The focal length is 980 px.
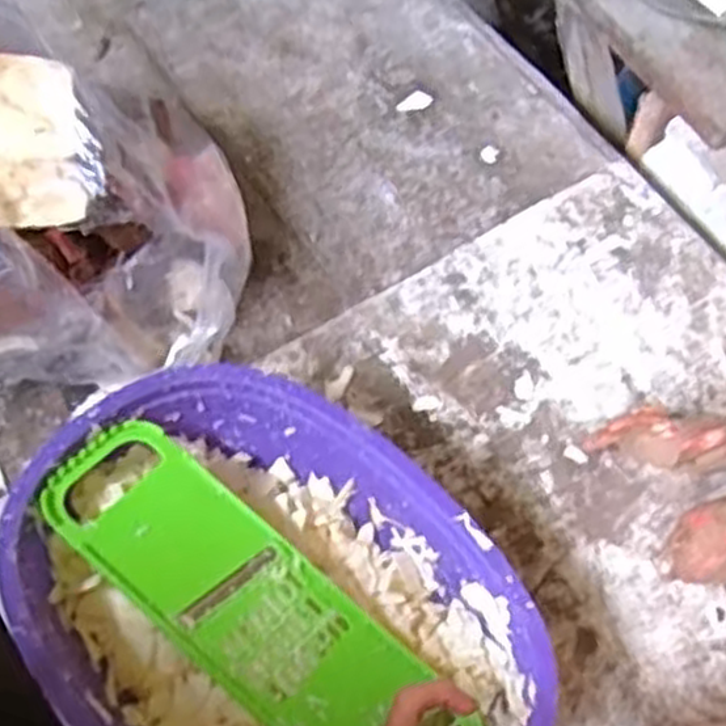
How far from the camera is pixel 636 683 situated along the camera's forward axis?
1.843 ft

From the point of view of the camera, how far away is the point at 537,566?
0.596 meters

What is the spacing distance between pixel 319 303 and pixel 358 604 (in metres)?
0.237

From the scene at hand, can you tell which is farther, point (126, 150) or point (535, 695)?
point (126, 150)

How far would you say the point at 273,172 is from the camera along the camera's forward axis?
757 mm

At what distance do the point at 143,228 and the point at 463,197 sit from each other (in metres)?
0.251

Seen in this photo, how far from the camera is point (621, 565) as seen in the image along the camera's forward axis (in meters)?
0.598

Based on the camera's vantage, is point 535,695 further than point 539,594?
No

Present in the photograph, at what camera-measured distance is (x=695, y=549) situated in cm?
57.1

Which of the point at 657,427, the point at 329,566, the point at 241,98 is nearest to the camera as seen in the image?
the point at 329,566

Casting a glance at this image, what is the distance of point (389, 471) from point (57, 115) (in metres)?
0.287

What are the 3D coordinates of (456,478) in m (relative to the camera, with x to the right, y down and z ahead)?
(0.060, 0.074, 0.623)

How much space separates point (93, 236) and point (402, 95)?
310mm

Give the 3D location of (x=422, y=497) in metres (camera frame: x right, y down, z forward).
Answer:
(0.033, 0.075, 0.543)

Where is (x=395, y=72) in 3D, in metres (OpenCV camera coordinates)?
(0.027, -0.233, 0.817)

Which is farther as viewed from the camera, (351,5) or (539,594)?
(351,5)

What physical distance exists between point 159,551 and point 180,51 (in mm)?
453

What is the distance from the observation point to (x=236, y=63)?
812 millimetres

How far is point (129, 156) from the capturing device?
1.932 ft

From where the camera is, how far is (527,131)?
79.5 cm

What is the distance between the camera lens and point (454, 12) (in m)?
0.863

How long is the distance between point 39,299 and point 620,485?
1.231 ft

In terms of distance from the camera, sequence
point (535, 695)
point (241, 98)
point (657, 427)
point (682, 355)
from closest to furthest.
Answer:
point (535, 695)
point (657, 427)
point (682, 355)
point (241, 98)
